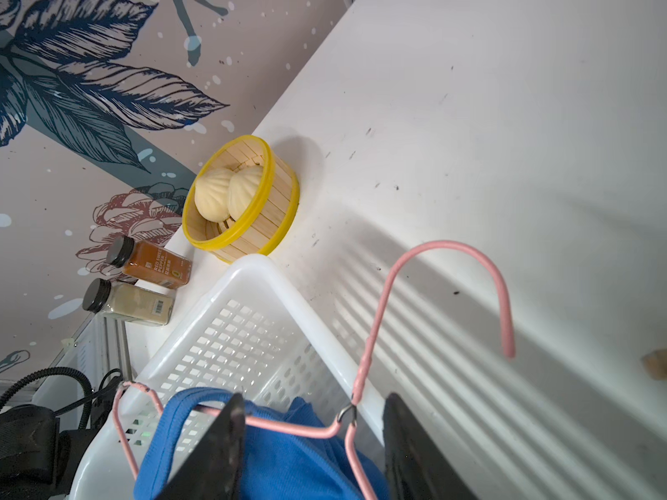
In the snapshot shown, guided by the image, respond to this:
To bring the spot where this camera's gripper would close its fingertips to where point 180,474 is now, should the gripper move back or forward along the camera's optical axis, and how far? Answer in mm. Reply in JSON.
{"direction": "back", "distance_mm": 33}

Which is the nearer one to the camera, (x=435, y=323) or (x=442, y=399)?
(x=442, y=399)

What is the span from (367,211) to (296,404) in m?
0.20

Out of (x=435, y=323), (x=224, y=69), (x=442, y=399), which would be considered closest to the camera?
(x=442, y=399)

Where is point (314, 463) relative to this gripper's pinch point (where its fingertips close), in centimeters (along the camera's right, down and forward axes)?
(-0.6, 8.4, 9.4)

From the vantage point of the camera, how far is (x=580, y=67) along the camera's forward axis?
10.63 inches

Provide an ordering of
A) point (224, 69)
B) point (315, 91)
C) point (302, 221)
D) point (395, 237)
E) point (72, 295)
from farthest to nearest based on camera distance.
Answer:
point (72, 295) → point (224, 69) → point (315, 91) → point (302, 221) → point (395, 237)

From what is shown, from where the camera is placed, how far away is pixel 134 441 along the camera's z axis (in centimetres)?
24.3

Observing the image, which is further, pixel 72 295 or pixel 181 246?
pixel 72 295

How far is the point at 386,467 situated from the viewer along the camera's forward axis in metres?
0.08

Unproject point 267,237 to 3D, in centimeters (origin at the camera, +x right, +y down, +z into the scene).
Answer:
(-8.5, -1.6, 35.3)

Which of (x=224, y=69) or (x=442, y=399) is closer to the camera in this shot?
(x=442, y=399)

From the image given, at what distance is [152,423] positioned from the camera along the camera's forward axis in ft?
0.81

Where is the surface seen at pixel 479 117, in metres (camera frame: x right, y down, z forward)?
(0.148, -0.127, 0.299)

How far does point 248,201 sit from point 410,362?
237 millimetres

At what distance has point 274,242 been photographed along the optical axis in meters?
0.36

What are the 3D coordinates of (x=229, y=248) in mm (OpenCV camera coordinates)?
(-132, -2, 344)

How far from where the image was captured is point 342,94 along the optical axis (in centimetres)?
42.3

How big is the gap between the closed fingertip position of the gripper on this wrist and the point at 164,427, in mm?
147

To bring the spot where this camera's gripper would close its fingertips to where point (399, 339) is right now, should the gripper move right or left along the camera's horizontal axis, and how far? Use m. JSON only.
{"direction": "right", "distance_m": 0.064}

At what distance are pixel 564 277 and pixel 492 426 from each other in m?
0.11

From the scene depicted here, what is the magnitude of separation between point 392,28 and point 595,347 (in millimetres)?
436

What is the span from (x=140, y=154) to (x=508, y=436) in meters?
0.61

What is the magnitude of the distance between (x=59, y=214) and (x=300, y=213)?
44.0cm

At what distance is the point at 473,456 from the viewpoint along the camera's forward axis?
0.658ft

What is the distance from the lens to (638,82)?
24.3 centimetres

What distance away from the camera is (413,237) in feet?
0.93
